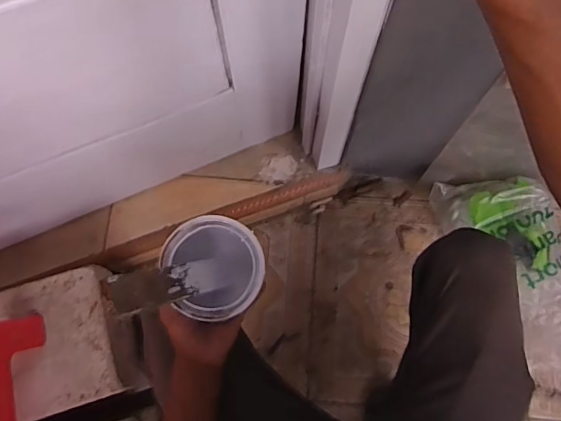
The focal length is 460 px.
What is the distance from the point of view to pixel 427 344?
0.597m

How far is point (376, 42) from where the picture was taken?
52.7 centimetres

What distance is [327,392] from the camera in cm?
84.0

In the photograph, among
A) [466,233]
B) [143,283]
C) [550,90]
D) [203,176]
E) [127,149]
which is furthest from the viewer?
[203,176]

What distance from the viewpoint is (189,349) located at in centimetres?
54.4

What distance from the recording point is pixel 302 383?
2.766 feet

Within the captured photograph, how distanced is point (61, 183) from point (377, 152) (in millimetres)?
534

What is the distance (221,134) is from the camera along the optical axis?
2.594 feet

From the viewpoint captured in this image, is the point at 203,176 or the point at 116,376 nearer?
the point at 116,376

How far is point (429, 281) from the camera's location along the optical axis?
658mm

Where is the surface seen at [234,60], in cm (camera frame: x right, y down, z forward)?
(-6.2, -20.0, 61.8)

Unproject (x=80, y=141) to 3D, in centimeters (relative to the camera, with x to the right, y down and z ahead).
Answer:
(-28.6, -10.0, 66.6)

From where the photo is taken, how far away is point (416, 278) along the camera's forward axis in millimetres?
689

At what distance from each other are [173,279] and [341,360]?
506 millimetres

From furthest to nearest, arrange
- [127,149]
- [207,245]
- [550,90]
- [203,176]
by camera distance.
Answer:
[203,176] > [127,149] > [207,245] > [550,90]

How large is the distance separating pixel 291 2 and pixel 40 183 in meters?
0.472

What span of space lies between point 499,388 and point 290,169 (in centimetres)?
50.8

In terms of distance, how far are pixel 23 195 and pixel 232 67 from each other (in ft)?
1.313

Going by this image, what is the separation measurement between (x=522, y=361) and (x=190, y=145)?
0.581 meters

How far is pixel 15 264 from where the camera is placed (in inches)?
33.20

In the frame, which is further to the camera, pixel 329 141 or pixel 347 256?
pixel 347 256

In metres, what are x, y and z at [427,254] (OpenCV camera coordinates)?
(0.213, 0.064, 0.675)

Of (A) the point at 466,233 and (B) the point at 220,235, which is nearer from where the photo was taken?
(B) the point at 220,235
